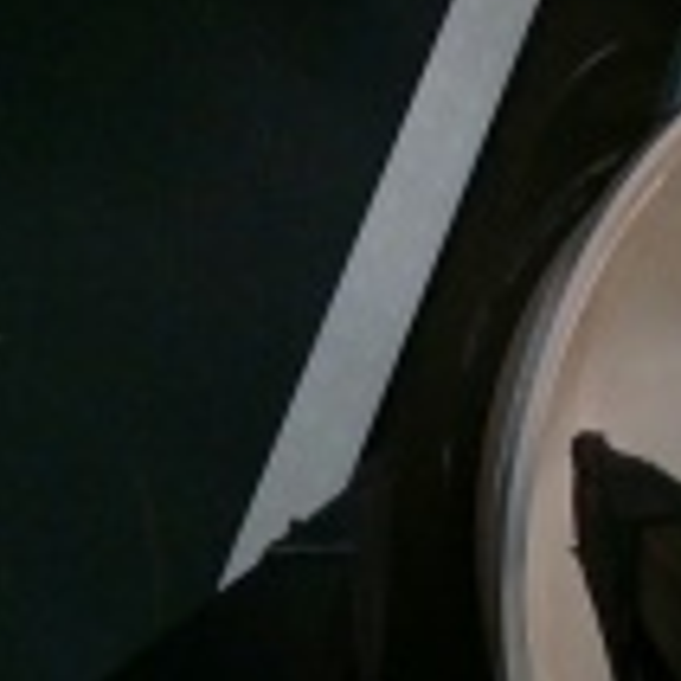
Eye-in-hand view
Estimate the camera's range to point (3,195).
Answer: approx. 206 mm
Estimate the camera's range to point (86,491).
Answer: approx. 207 mm
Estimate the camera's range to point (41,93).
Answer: approx. 206 mm
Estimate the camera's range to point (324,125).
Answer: approx. 207 mm
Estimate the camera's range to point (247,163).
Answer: approx. 207 mm
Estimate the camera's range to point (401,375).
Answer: approx. 181 mm
